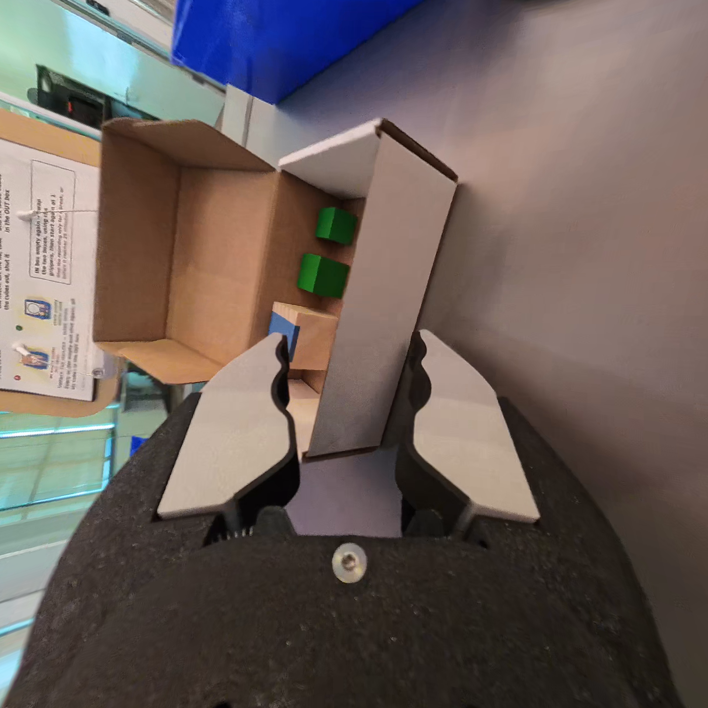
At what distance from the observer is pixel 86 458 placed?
391.4 centimetres

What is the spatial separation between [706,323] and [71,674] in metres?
0.153

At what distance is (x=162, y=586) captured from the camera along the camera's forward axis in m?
0.046

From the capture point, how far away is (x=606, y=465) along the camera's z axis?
3.94 inches

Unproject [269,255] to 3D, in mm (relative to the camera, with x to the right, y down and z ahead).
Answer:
(-58, -68, 205)

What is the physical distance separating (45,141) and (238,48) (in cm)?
24.6

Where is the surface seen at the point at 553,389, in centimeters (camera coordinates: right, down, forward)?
(7.6, 1.3, 11.3)

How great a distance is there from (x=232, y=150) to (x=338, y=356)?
0.488ft

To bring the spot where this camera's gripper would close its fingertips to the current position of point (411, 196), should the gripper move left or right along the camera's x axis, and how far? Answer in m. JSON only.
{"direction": "right", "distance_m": 0.027}

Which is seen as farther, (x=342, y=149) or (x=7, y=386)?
(x=7, y=386)

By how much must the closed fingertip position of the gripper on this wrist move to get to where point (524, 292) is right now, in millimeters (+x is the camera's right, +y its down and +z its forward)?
(72, -17, -21)

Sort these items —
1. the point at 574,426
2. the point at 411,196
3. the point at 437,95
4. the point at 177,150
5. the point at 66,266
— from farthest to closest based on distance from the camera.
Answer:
the point at 66,266, the point at 177,150, the point at 437,95, the point at 411,196, the point at 574,426

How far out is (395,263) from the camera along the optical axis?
0.141 meters

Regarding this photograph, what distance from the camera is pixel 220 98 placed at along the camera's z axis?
3409mm

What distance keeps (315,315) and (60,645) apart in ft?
0.553

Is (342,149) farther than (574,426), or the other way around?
(342,149)

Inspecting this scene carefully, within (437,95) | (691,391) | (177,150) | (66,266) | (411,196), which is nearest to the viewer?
(691,391)

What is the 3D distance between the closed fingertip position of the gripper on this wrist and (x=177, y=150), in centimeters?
19.0

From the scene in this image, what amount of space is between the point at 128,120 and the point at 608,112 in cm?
24.7

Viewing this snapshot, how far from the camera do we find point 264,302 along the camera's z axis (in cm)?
21.3

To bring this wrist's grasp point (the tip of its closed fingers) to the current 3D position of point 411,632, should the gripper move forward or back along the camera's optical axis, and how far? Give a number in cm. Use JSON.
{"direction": "back", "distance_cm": 10.2}

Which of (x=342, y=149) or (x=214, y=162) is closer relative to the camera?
(x=342, y=149)

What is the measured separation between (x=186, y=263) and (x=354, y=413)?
7.62 inches

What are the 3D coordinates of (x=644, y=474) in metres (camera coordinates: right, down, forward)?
(0.091, 0.038, 0.093)

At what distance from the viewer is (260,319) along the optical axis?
216 mm

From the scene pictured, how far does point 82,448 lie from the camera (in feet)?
13.237

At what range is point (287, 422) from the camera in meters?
0.080
